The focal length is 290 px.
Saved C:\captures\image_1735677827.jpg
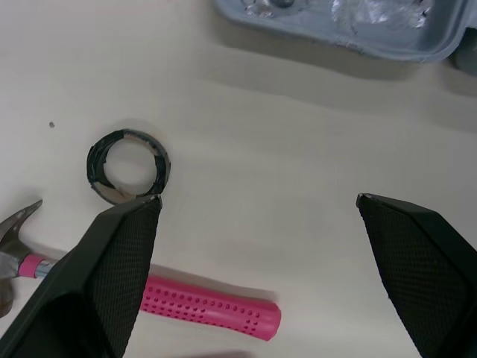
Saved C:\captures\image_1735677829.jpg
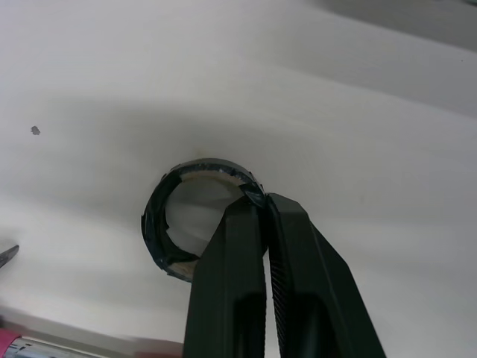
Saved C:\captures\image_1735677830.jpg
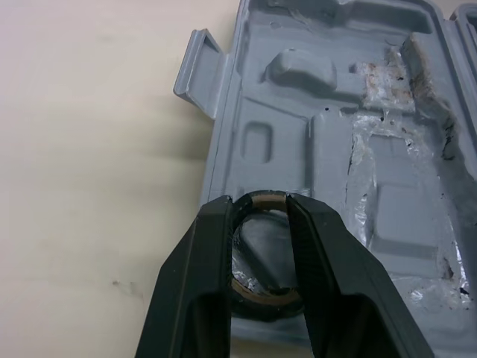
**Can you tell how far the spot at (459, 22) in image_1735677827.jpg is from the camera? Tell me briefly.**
Estimated at 140 mm.

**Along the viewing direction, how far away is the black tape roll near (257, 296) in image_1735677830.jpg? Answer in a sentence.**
The black tape roll near (257, 296) in image_1735677830.jpg sits about 95 mm away.

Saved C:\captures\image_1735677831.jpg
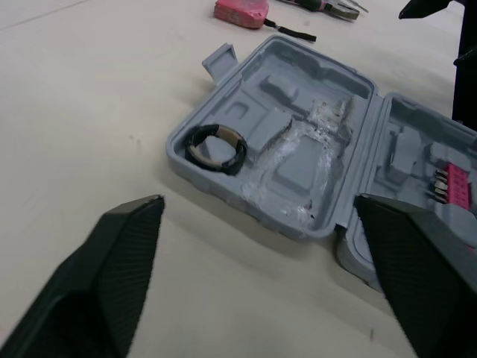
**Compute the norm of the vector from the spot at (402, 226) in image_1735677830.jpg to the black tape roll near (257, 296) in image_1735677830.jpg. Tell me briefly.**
Approximately 70 mm.

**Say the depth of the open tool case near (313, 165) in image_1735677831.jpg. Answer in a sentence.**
I'd estimate 221 mm.

